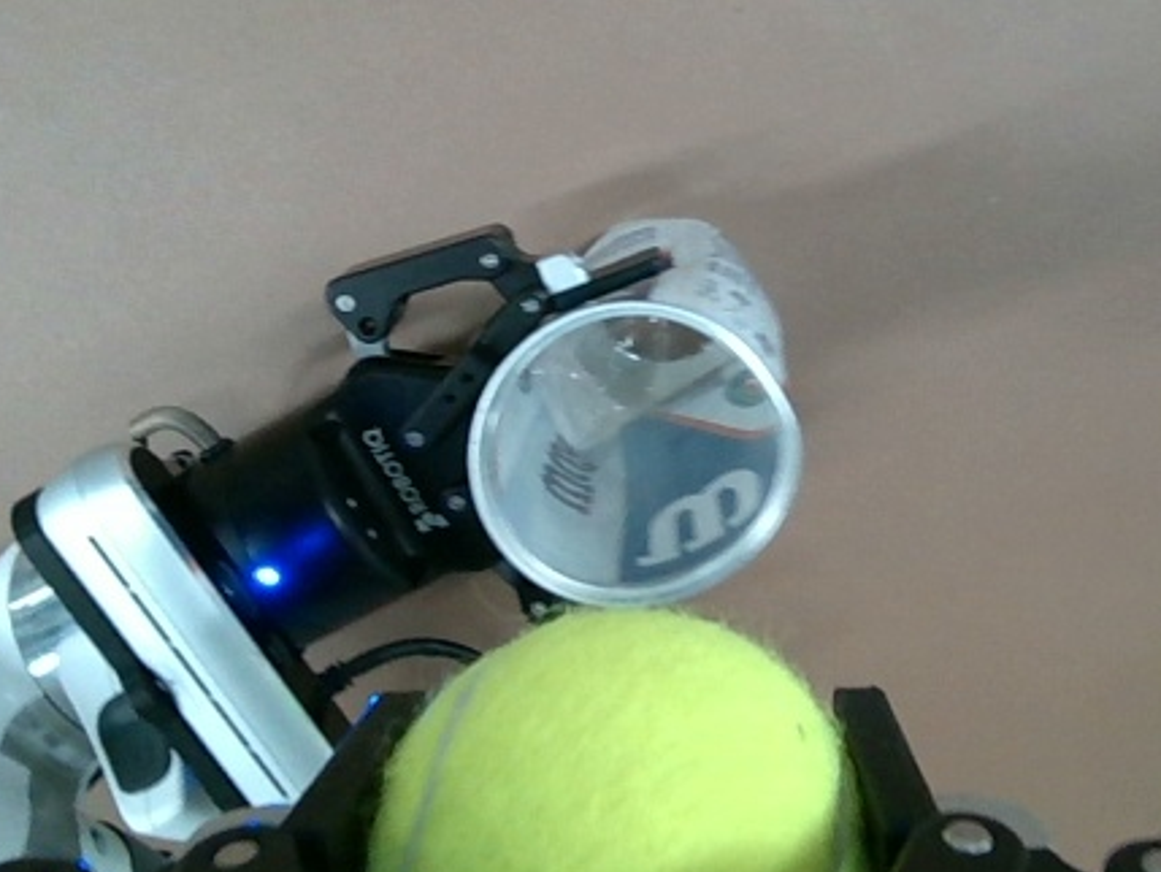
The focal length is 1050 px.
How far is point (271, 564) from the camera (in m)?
0.33
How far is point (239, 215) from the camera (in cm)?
43.4
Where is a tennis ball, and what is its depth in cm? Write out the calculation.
Location: (618, 816)
Edges: (382, 801), (851, 801)
Apparent size = 851 − 382 = 469 px
Physical size ≈ 5.4 cm
Depth = focal length × physical size / apparent size = 1050 × 5.4 / 469 = 12.1 cm
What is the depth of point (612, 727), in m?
0.12
